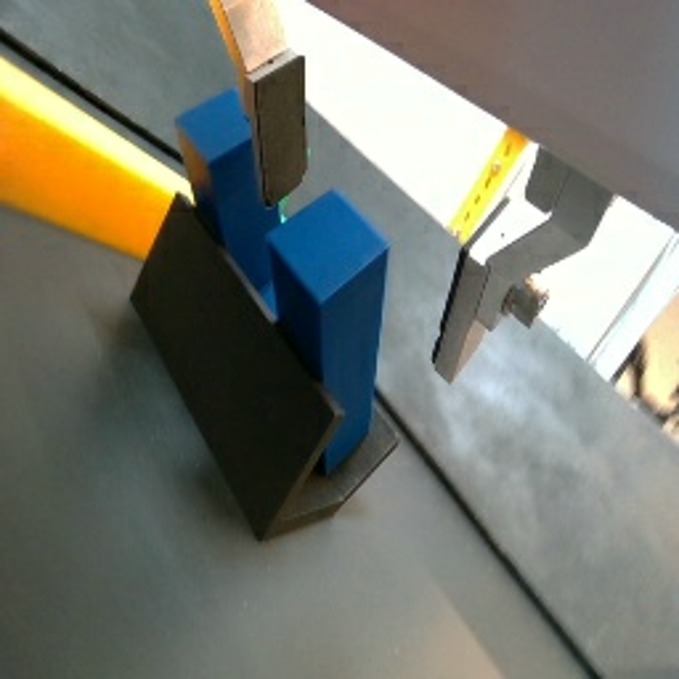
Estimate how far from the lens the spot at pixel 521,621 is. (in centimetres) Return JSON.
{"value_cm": 27.2}

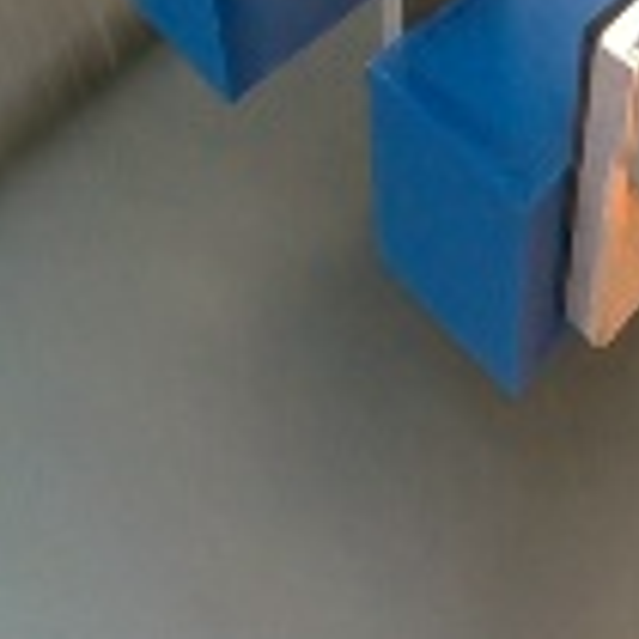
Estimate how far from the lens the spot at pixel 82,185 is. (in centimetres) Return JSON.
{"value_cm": 22.7}

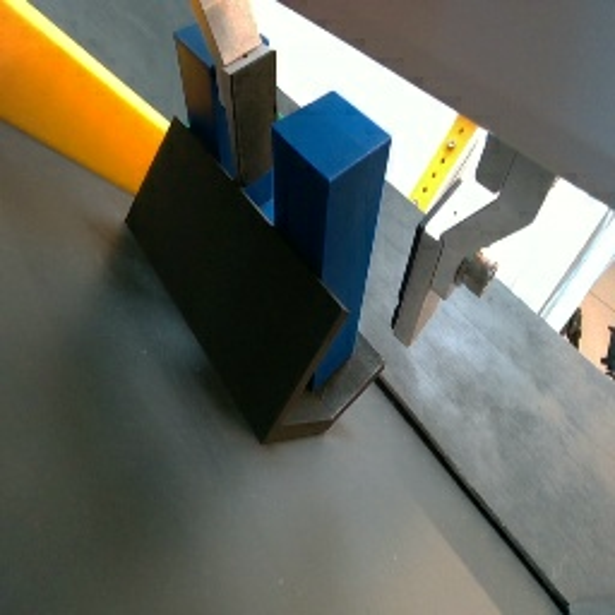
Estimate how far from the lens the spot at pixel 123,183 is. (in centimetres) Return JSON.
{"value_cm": 22.4}

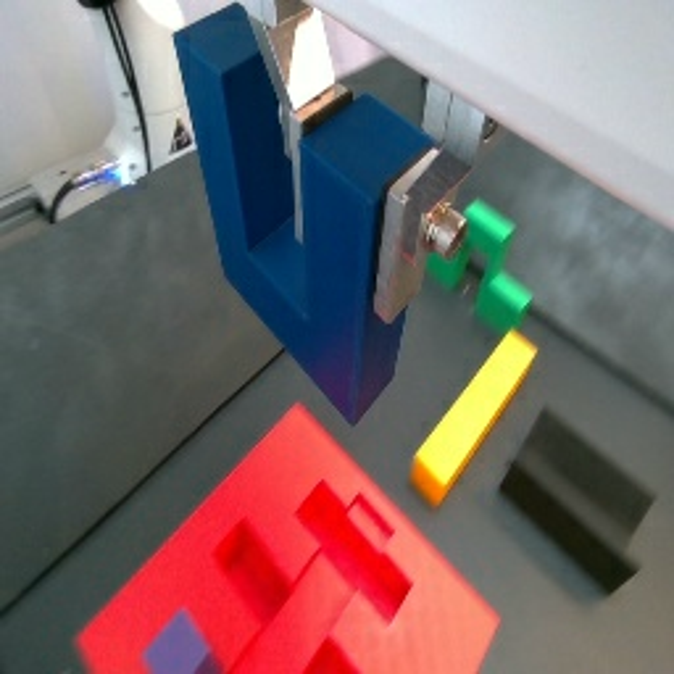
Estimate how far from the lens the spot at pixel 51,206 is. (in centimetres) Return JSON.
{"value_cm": 61.0}

